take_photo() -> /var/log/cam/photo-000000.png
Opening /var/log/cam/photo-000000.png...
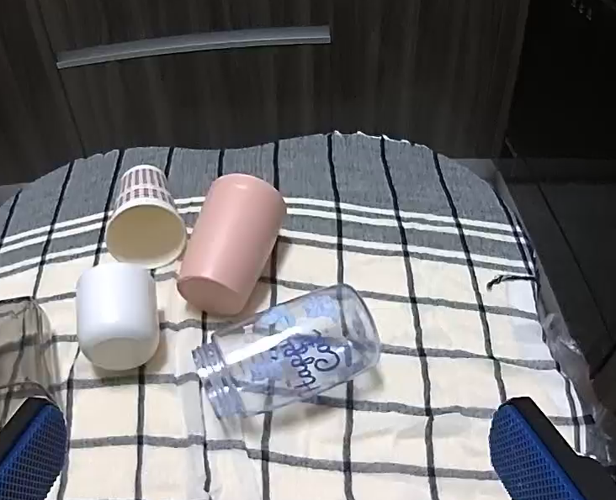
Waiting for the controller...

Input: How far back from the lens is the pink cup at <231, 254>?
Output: 40.5 centimeters
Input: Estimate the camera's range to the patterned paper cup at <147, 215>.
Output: 43.7 centimeters
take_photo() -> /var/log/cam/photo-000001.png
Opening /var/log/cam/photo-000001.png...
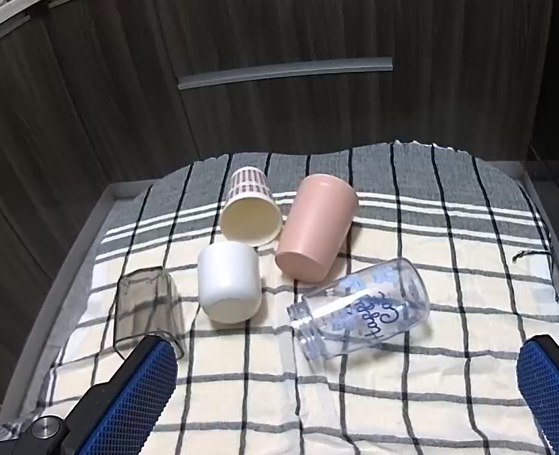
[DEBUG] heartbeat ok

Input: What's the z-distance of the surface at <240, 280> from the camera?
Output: 40.8 centimeters
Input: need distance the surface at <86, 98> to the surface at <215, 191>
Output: 83.7 centimeters
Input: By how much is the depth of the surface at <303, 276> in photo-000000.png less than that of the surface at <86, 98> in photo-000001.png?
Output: 70.7 centimeters
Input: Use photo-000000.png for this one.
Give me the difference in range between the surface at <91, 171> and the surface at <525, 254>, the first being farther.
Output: 10.6 centimeters
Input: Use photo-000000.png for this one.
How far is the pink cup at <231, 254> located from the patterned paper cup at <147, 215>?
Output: 9.2 centimeters
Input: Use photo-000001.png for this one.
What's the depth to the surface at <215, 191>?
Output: 60.8 centimeters
